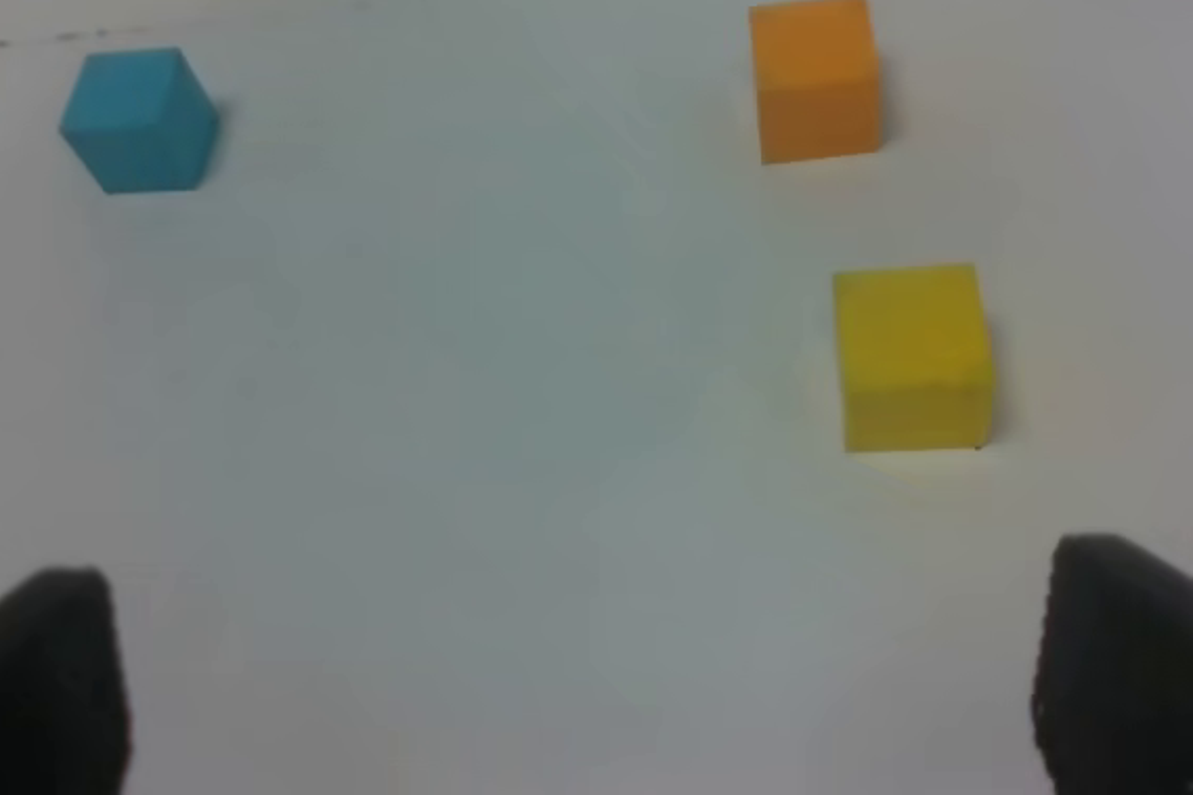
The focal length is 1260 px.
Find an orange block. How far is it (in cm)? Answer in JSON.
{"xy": [818, 70], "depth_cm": 42.7}
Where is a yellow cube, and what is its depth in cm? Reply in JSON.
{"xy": [915, 345], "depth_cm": 35.9}
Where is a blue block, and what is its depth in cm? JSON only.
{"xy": [141, 122], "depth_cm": 48.2}
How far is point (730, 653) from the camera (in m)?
0.354
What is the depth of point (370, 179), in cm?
49.5
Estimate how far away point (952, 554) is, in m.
0.358
